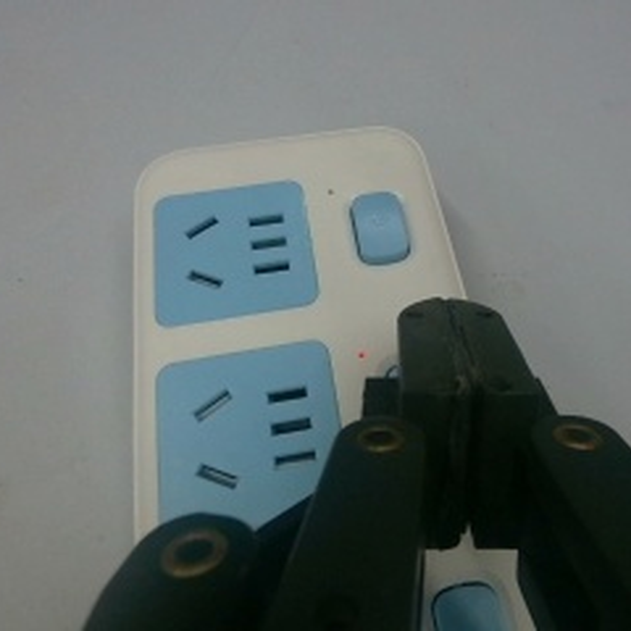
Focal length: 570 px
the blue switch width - 1.2cm.
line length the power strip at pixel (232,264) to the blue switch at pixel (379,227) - 3.3cm.
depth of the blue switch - 12.7cm.
